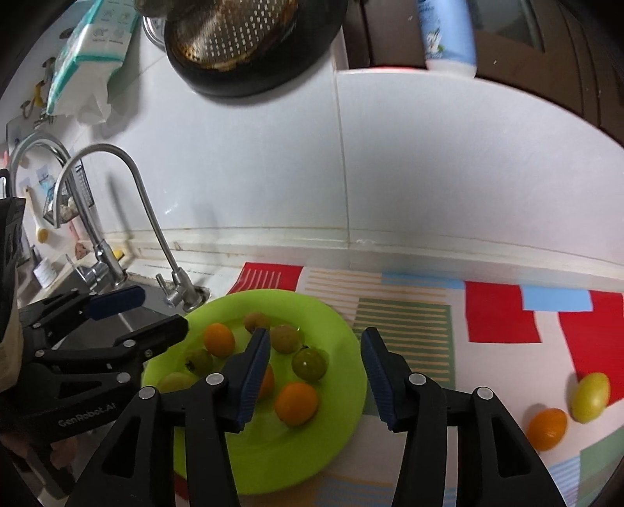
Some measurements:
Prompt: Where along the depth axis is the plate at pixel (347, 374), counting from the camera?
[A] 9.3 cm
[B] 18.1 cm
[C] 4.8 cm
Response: B

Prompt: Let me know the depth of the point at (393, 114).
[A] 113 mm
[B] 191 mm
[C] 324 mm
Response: B

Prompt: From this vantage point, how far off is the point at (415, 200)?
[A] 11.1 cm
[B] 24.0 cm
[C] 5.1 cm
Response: B

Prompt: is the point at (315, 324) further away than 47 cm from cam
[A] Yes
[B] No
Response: B

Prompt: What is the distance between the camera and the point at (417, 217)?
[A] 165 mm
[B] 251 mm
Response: B

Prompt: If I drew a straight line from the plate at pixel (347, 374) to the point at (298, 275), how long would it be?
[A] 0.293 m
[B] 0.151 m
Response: B

